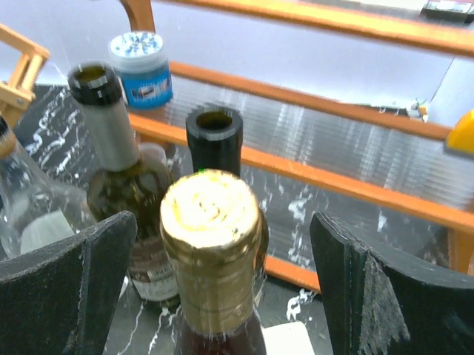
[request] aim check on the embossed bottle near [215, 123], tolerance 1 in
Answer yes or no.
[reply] Yes
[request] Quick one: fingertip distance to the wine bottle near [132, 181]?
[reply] 4.7 in
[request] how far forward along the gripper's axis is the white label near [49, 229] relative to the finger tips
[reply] 2.6 in
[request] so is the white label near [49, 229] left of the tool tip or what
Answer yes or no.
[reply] Yes
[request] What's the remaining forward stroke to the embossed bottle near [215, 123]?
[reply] 2.0 in
